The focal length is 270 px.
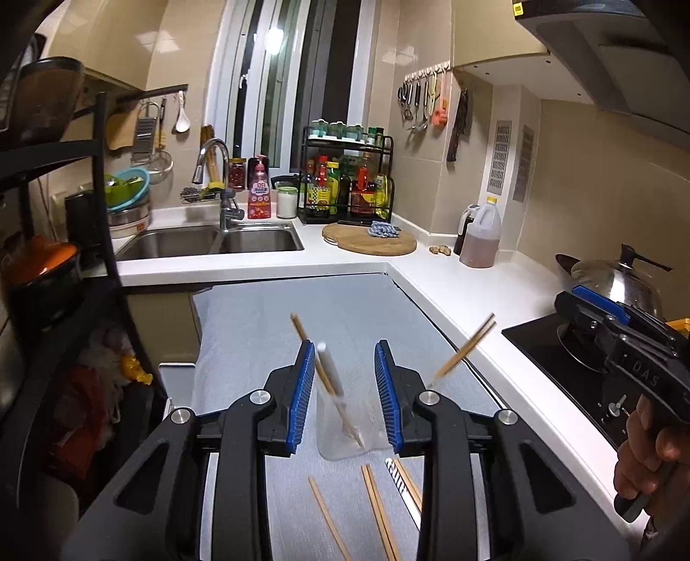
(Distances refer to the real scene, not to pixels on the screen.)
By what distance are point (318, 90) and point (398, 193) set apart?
65.6 cm

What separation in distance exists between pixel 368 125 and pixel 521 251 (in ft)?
2.963

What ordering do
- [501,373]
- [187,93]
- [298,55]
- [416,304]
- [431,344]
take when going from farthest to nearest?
[298,55] > [187,93] > [416,304] > [431,344] > [501,373]

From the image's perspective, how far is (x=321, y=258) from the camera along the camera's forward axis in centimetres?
76.7

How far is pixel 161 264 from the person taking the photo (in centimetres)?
62.9

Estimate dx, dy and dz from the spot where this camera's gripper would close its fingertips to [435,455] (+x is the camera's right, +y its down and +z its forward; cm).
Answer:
(2.4, 1.1, -7.5)

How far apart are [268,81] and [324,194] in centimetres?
67.0

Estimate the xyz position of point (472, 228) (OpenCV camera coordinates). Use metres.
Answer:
(0.423, -0.174, 0.805)

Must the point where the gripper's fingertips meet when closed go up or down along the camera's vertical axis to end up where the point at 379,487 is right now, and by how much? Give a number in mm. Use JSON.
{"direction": "down", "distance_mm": 228}

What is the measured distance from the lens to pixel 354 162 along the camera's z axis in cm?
112.3

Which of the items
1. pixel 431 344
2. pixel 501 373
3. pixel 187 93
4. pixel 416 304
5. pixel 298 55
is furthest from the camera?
pixel 298 55

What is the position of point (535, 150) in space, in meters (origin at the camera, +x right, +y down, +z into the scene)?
(0.730, -0.501, 0.733)

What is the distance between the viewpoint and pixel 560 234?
710mm

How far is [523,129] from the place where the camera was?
0.685m

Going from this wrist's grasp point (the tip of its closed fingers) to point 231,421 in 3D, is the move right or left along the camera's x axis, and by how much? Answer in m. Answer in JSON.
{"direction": "left", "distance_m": 0.033}

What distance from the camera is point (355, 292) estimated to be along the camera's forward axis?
691mm

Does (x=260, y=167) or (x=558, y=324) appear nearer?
(x=558, y=324)

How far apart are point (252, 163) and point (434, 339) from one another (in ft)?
3.341

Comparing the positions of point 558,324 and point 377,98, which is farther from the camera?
point 377,98

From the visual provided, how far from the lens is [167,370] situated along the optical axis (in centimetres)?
70.8

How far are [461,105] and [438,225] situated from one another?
46.4 centimetres

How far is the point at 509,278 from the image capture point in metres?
0.779

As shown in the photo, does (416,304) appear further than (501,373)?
Yes

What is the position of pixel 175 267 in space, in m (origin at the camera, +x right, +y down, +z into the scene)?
(-0.467, -0.036, 0.621)

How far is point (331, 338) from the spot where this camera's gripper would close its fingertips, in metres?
0.405

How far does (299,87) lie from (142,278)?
1.078 m

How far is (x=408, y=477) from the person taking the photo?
27.1cm
